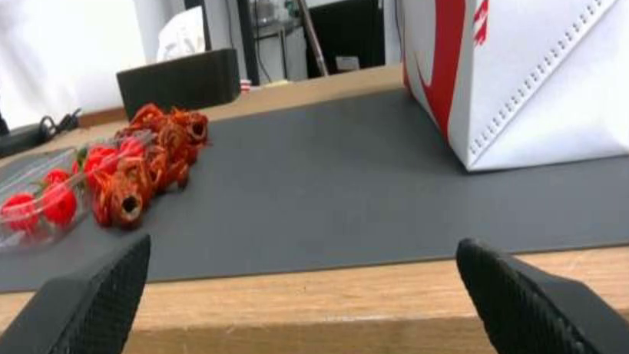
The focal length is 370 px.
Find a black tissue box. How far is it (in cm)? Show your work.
Pixel: (203, 80)
Endpoints: (121, 96), (238, 73)
Apparent size = √((238 - 121)² + (96 - 73)²) = 119 px
Physical size ≈ 24.4 cm
Depth = focal length × physical size / apparent size = 370 × 24.4 / 119 = 75.9 cm
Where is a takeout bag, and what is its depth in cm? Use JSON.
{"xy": [521, 39], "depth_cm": 22.6}
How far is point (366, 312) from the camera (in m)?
0.168
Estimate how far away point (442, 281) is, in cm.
17.6
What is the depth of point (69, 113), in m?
0.943
